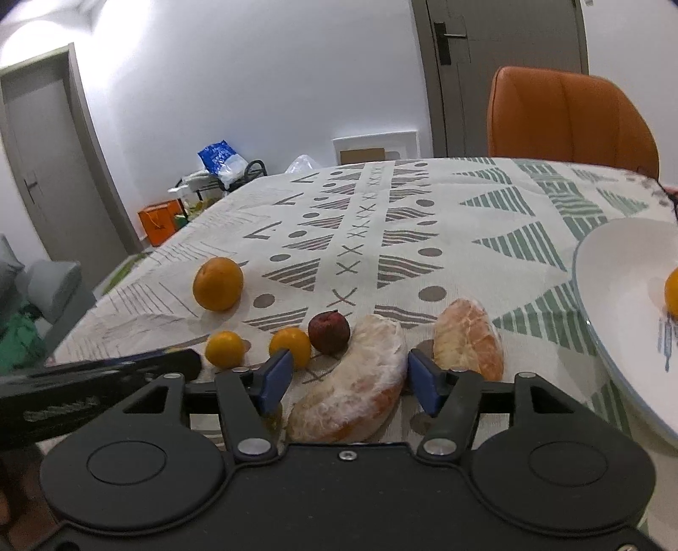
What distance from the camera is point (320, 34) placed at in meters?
1.270

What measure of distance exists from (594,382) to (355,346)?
0.431 feet

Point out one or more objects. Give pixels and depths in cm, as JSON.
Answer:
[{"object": "peeled pomelo segment", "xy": [352, 382], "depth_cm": 13.7}]

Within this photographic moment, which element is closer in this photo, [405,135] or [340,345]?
[340,345]

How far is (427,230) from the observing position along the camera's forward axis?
272 mm

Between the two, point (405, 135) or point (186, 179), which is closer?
point (405, 135)

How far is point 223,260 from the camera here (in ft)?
0.772

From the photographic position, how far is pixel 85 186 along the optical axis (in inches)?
70.80

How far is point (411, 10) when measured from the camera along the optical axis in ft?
3.589

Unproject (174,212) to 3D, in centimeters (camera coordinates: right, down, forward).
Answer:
(-127.1, -49.1, 203.8)

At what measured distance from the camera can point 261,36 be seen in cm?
131.8

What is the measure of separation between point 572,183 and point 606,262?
0.209 meters

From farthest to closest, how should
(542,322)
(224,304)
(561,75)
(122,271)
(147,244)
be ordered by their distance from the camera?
(147,244), (122,271), (561,75), (224,304), (542,322)

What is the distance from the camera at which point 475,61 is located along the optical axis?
1.175 meters

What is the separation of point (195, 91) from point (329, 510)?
2207 mm

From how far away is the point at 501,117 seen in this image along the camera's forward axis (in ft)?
1.709

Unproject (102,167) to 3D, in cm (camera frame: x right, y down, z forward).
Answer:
(-194.3, -88.6, 182.6)

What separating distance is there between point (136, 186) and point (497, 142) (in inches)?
105.95
